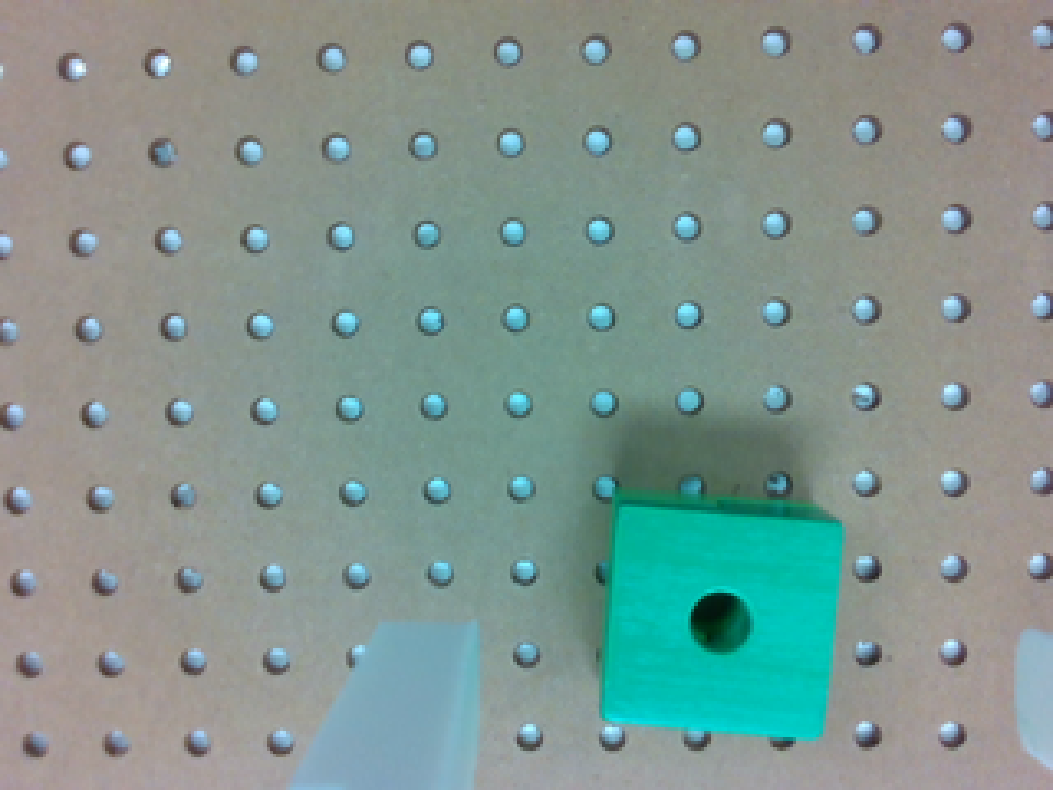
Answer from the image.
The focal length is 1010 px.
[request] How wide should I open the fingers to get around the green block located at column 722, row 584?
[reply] Roughly 59 millimetres.
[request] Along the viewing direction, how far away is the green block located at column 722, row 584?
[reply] Roughly 269 millimetres.
